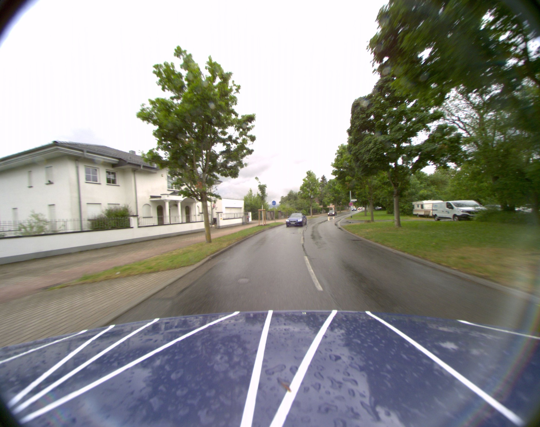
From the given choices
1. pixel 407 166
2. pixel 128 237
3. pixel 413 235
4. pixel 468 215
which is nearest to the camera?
pixel 413 235

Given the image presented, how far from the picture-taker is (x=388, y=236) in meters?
10.1

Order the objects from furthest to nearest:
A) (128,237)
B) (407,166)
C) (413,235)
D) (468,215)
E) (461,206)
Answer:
(461,206) > (468,215) > (407,166) > (128,237) > (413,235)

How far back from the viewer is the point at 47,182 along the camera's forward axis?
48.0 feet

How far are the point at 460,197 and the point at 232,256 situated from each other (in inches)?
2018

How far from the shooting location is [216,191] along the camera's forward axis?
36.1 feet

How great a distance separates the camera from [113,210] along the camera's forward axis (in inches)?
577

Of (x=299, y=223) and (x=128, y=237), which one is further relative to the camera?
(x=299, y=223)

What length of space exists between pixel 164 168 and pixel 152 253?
14.0 feet

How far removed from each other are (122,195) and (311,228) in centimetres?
1733

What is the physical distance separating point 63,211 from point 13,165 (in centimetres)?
629

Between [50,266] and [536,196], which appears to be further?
[536,196]

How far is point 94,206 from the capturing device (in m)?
15.0

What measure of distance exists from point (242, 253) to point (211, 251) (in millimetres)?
1264

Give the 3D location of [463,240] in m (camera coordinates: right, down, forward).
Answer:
(8.00, 1.01, 7.90)

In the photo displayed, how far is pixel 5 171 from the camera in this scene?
16586 millimetres

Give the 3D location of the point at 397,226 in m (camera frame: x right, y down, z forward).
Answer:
(8.48, 0.73, 12.75)

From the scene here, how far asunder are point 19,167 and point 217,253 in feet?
69.2

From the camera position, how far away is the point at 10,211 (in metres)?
16.7

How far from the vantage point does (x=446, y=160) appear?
1212 cm

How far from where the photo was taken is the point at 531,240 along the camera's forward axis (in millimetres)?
7103

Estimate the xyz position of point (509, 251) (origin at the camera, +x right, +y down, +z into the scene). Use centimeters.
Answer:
(738, 110, 586)

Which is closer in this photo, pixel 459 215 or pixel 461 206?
pixel 459 215
